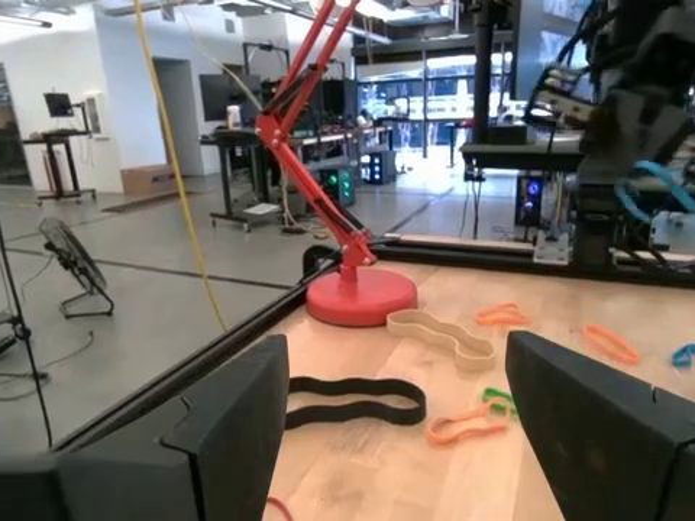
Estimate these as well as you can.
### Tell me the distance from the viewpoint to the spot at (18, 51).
Approximately 203.8 inches.

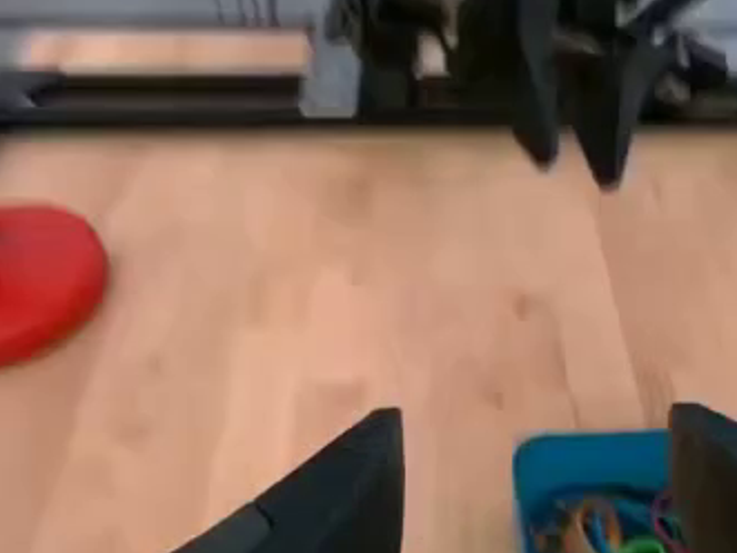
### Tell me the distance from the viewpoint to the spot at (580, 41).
Approximately 13.7 inches.

